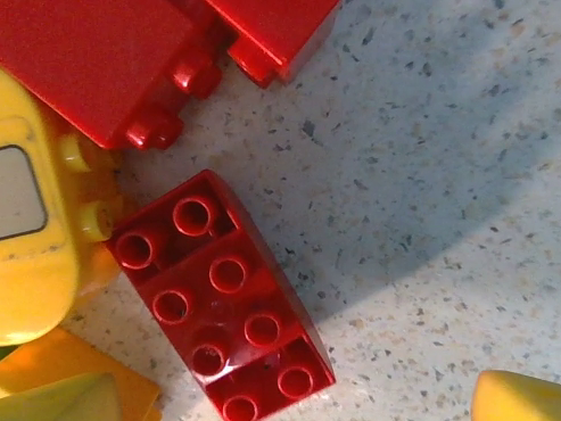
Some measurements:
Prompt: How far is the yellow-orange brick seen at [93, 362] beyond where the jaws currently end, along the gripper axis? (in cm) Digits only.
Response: 2.9

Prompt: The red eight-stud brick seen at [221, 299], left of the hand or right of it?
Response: left

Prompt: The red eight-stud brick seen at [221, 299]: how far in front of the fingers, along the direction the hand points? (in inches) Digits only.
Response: 0.9

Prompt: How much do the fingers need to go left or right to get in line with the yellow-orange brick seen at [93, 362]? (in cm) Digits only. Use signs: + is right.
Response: -5.7

